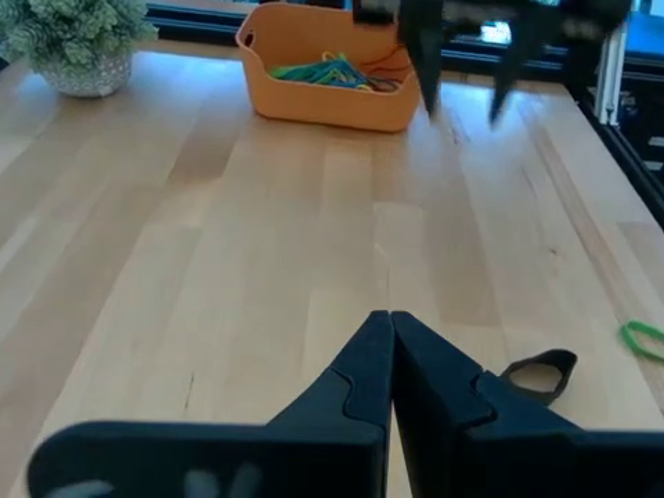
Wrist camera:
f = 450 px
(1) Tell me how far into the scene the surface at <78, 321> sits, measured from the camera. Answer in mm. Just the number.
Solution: 295
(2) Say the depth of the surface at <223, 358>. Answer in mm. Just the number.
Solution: 286
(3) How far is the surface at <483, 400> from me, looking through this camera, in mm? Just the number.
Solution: 63
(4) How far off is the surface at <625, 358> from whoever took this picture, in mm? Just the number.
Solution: 314
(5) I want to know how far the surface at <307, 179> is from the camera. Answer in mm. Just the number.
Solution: 425
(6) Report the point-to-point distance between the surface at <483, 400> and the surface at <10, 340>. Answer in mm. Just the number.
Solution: 315
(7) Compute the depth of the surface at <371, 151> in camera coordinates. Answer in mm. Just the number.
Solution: 466
